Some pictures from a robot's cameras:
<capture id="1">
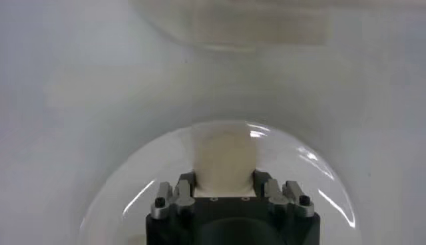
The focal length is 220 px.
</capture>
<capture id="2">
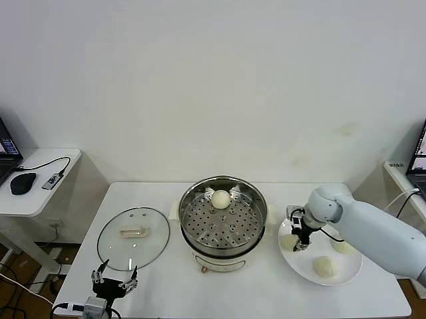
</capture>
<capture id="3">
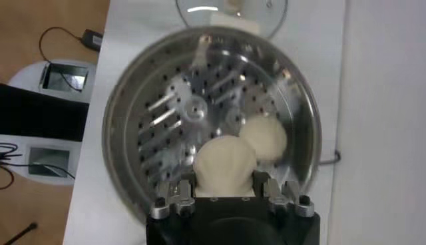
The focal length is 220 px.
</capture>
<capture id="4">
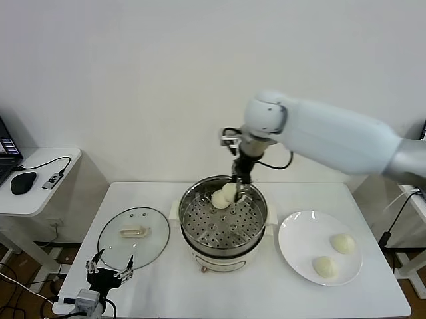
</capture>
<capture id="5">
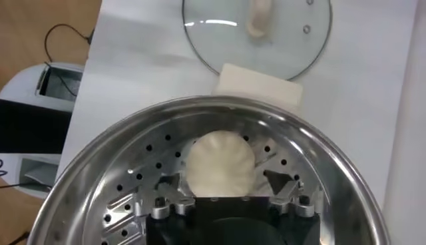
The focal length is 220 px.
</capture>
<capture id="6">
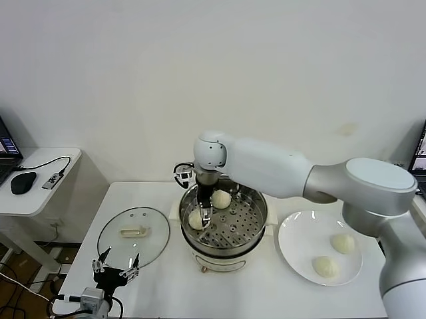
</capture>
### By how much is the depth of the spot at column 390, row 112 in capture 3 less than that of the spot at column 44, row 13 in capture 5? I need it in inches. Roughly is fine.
23 inches

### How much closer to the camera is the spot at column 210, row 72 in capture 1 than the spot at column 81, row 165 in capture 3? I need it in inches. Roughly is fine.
9 inches

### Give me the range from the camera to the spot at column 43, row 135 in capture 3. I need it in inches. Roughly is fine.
About 33 inches

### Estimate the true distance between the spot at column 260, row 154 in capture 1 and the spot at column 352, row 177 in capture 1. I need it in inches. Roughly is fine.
About 5 inches

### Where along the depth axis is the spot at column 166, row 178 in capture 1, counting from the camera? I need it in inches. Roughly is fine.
About 9 inches

